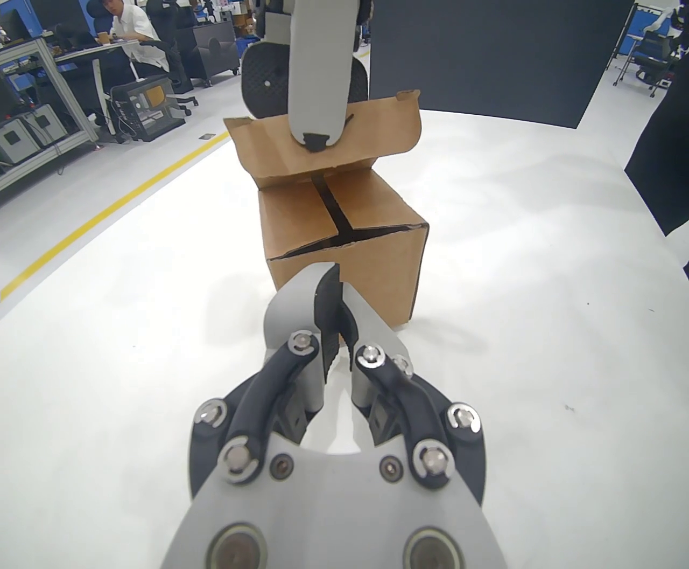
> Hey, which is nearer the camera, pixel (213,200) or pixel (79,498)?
pixel (79,498)
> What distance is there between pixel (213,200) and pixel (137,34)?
314.2 centimetres
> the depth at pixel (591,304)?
19.0 centimetres
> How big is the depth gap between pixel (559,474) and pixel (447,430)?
5.7 centimetres
